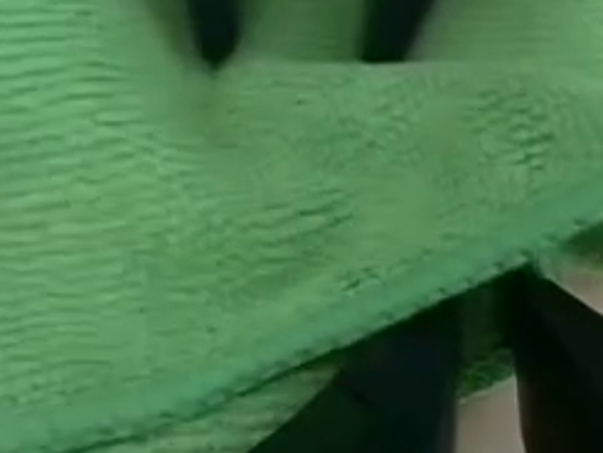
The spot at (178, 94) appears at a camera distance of 11.4 centimetres.
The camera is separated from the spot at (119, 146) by 11.0 centimetres.
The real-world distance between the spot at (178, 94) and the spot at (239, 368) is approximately 4.0 centimetres.
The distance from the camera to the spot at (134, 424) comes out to 9.8 centimetres.
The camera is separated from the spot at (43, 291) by 10.4 centimetres.
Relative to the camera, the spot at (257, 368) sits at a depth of 10.0 centimetres.
